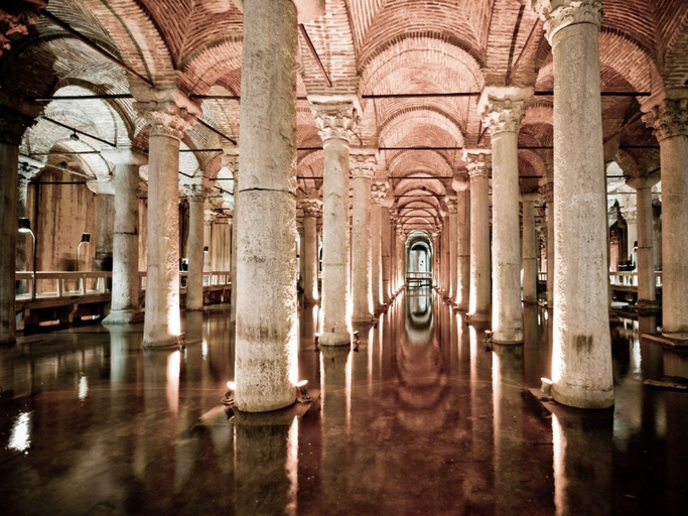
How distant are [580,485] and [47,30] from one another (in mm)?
11236

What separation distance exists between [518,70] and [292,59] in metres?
5.58

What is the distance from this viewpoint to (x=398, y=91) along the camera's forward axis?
11.7m

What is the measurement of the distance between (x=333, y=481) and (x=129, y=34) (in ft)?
27.1

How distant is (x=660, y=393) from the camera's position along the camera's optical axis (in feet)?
16.1

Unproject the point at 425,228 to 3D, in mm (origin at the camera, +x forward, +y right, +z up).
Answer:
(42320, 8610, 3134)

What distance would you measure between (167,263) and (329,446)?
555 centimetres

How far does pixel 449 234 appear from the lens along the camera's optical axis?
2056 centimetres

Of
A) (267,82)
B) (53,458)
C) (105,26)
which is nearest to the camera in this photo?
(53,458)

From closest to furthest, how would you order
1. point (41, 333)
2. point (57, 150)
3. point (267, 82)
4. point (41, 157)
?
point (267, 82) < point (41, 333) < point (41, 157) < point (57, 150)

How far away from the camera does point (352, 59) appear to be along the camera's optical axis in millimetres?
7780

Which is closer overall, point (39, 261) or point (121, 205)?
point (121, 205)

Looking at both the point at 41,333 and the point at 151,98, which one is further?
the point at 41,333

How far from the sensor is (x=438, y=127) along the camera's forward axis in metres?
15.0

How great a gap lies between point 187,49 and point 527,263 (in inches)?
587

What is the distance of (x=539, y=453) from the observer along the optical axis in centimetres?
327

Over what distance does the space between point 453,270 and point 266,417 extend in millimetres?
16531

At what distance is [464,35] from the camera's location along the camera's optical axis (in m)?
8.47

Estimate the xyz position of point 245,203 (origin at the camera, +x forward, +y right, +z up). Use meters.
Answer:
(3.99, -0.98, 0.54)

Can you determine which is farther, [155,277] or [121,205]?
[121,205]

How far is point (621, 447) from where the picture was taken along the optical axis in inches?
132

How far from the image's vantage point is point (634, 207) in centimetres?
1977

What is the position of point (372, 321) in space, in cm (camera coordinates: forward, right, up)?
(1164, 82, -185)
